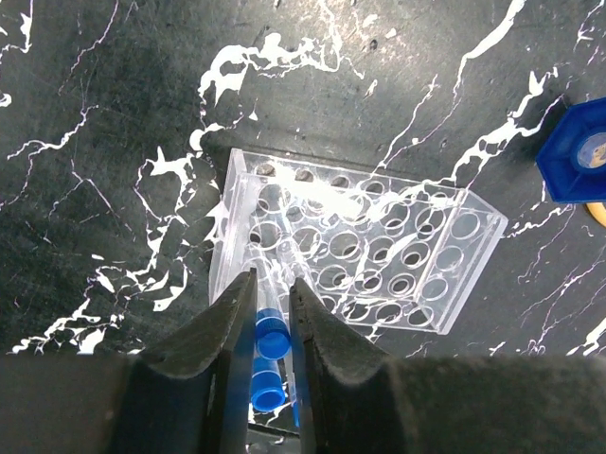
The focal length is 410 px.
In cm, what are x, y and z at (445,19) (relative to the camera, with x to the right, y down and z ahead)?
(6.3, -9.2, 18.5)

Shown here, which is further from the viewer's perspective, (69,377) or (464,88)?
(464,88)

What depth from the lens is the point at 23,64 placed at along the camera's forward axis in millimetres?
159

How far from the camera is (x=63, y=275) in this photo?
20.8 centimetres

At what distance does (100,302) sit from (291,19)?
0.573 ft

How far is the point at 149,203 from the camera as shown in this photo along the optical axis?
198mm

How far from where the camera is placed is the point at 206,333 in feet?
0.285

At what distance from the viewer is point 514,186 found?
23.7 cm

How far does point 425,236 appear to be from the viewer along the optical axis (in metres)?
0.241

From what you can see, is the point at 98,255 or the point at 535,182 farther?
the point at 535,182

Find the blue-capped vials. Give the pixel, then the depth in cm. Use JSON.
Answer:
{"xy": [272, 331], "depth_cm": 13.7}

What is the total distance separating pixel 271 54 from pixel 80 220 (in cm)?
12.1

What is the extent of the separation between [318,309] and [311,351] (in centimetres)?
2.6

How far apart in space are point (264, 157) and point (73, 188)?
0.092 metres

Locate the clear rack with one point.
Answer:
[376,255]

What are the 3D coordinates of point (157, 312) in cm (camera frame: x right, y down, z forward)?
(-8.4, 4.9, 23.1)

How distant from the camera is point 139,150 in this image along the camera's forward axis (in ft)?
0.608

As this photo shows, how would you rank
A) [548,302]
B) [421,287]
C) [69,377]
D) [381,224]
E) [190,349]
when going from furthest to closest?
[548,302]
[421,287]
[381,224]
[190,349]
[69,377]

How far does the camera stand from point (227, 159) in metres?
0.196
